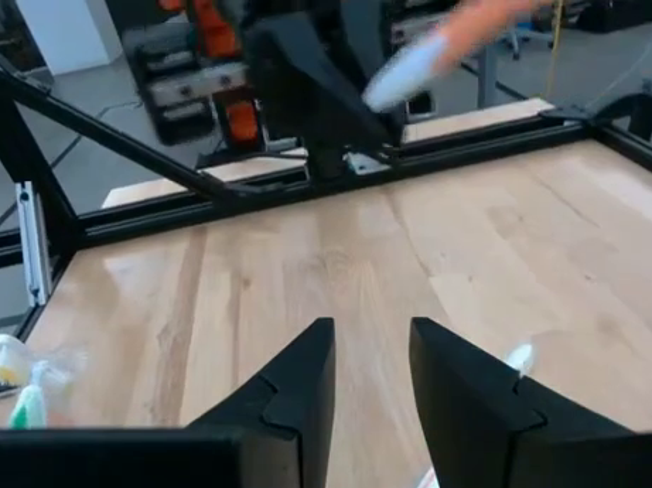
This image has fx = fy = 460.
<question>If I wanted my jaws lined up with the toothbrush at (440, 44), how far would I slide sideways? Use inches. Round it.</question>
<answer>1 in to the right</answer>
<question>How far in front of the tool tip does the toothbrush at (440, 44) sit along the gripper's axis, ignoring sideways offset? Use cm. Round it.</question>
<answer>7 cm</answer>
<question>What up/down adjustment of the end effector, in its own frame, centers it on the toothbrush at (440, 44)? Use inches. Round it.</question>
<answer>3 in up</answer>
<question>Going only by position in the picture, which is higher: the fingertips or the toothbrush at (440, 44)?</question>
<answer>the toothbrush at (440, 44)</answer>
